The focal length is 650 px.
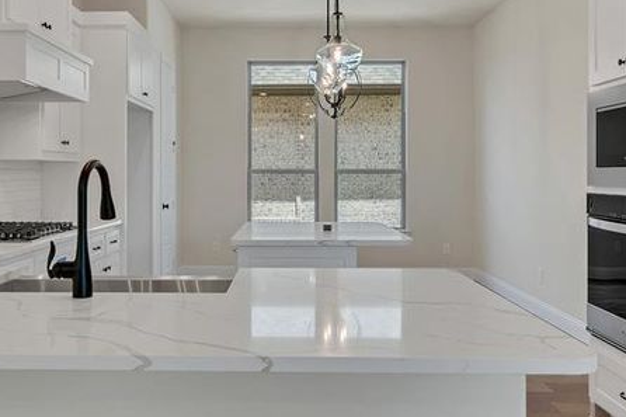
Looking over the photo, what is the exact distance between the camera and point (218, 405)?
4.82 feet

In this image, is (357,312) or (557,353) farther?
(357,312)

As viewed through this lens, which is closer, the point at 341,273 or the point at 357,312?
the point at 357,312

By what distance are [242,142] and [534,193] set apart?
3.15 m

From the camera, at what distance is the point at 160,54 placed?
18.9ft

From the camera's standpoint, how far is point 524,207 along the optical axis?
5.97 meters

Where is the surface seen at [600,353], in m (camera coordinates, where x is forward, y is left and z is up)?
(3.26, -1.37, -0.68)

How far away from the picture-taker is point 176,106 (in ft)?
22.3

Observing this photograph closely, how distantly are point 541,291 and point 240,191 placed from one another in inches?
129

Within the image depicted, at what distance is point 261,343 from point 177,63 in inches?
242

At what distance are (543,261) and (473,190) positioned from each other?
79.5 inches

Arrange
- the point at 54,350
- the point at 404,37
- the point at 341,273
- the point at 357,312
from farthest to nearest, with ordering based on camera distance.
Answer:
the point at 404,37, the point at 341,273, the point at 357,312, the point at 54,350

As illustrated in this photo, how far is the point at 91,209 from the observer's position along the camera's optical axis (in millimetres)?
4521

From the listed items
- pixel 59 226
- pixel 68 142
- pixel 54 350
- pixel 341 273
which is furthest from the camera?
pixel 68 142

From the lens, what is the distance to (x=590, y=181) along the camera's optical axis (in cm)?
332

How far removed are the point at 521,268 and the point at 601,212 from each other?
118 inches

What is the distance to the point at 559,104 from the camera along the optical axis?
516 cm

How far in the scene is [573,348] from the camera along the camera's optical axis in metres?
1.27

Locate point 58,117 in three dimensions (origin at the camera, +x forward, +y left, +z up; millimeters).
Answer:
(4072, 1644, 590)

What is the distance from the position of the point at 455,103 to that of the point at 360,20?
1.45 m

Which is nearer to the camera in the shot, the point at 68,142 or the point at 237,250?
the point at 237,250

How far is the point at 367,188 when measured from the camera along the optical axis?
7423 mm

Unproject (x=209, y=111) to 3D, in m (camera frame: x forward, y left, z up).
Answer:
(7.20, 1.17, 1.09)
